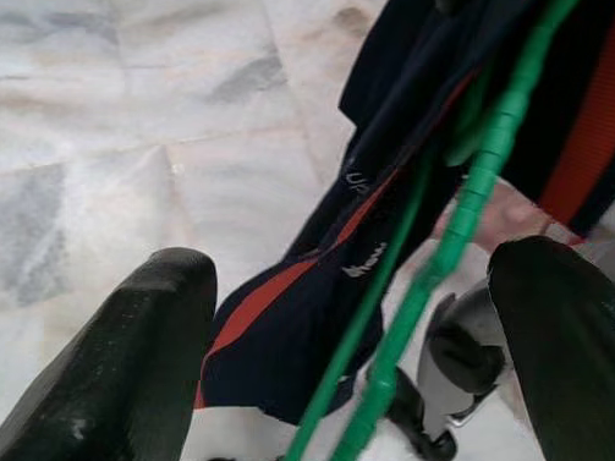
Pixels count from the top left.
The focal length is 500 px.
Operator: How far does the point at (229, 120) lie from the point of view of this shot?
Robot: 95.0 cm.
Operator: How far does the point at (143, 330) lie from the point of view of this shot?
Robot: 6.6 cm.
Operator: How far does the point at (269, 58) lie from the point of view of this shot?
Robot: 103.0 cm.
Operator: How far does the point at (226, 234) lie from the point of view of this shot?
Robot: 85.3 cm.
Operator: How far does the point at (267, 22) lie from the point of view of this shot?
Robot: 107.0 cm.
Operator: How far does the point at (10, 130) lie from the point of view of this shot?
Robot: 86.1 cm.
